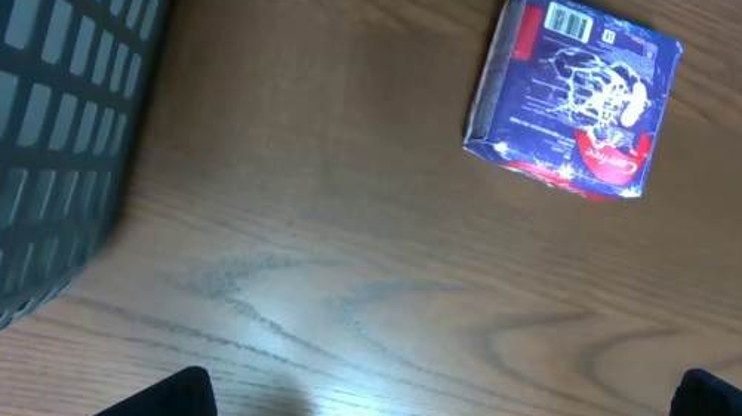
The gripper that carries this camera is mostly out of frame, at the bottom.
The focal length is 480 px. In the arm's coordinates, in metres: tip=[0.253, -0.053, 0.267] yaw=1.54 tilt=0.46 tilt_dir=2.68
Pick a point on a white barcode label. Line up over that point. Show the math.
White barcode label: at (567, 22)
Spot straight below the gripper: (367, 255)
Error right in the picture ≈ 0.131 m
Error up in the picture ≈ 0.163 m
Picture right, in the arm's axes = (cos(yaw), sin(yaw)) = (cos(1.54), sin(1.54)) = (0.031, 1.000)
Picture up, in the arm's axes = (-sin(yaw), cos(yaw)) = (-1.000, 0.031)
Move = error right · picture right + error up · picture up = 0.131 · (0.031, 1.000) + 0.163 · (-1.000, 0.031) = (-0.159, 0.136) m
Target = tip + move = (0.253, -0.053) + (-0.159, 0.136) = (0.094, 0.083) m
Length of the move = √((-0.159)² + 0.136²) = 0.209 m
Already lined up (within 0.02 m)? 0.209 ≥ 0.02, so no
